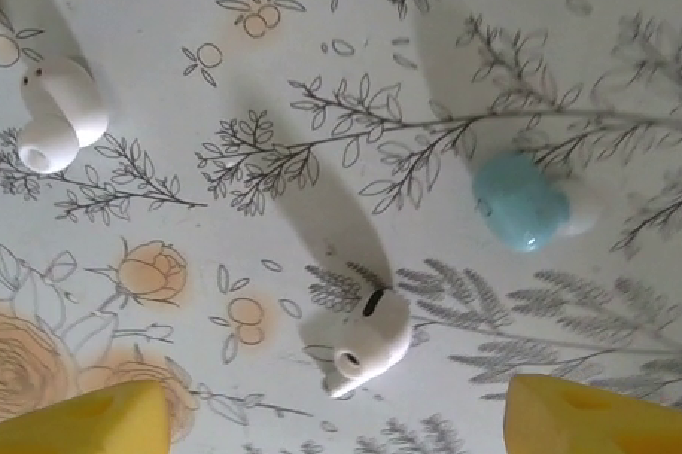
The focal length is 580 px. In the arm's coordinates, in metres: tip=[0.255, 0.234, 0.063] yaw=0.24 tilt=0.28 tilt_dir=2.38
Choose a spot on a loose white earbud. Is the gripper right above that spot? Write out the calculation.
Loose white earbud: pixel (365, 343)
Spot straight below the gripper: (361, 307)
Gap right in the image ≈ 0.001 m
Gap up in the image ≈ -0.007 m
Image right, in the arm's axes = (cos(yaw), sin(yaw)) = (cos(0.24), sin(0.24)) = (0.971, 0.238)
Image up, in the arm's axes = (-sin(yaw), cos(yaw)) = (-0.238, 0.971)
Move = gap right × image right + gap up × image up = 0.001 × (0.971, 0.238) + (-0.007) × (-0.238, 0.971) = (0.003, -0.007) m
New position = tip + move = (0.255, 0.234) + (0.003, -0.007) = (0.258, 0.227) m
Length of the move = √(0.003² + (-0.007)²) = 0.008 m
Lined up (within 0.02 m)? 0.008 < 0.02, so yes
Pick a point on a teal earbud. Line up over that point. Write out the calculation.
Teal earbud: pixel (520, 201)
Spot straight below the gripper: (361, 307)
Gap right in the image ≈ 0.033 m
Gap up in the image ≈ 0.025 m
Image right, in the arm's axes = (cos(yaw), sin(yaw)) = (cos(0.24), sin(0.24)) = (0.971, 0.238)
Image up, in the arm's axes = (-sin(yaw), cos(yaw)) = (-0.238, 0.971)
Move = gap right × image right + gap up × image up = 0.033 × (0.971, 0.238) + 0.025 × (-0.238, 0.971) = (0.026, 0.032) m
New position = tip + move = (0.255, 0.234) + (0.026, 0.032) = (0.281, 0.266) m
Length of the move = √(0.026² + 0.032²) = 0.041 m
Lined up before the move (within 0.02 m)? 0.041 ≥ 0.02, so no
